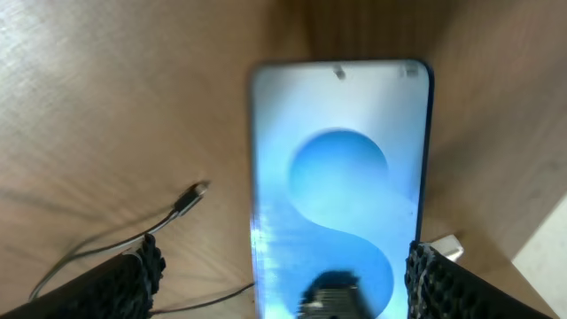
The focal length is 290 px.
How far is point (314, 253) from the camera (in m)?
0.13
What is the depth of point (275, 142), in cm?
11.5
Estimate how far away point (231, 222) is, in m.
0.28
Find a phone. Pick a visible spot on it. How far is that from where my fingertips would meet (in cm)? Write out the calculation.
Where the fingertips would meet: at (282, 261), depth ≈ 9.5 cm
Phone: at (341, 111), depth ≈ 11.0 cm
Forward = object depth - fingertip depth = 11.0 - 9.5 = 1.5 cm
Right of the fingertips ≈ 2.2 cm
Down from the fingertips ≈ -5.2 cm
Total distance = √(forward² + right² + down²) = √(1.5² + 2.2² + (-5.2)²) = 5.8 cm
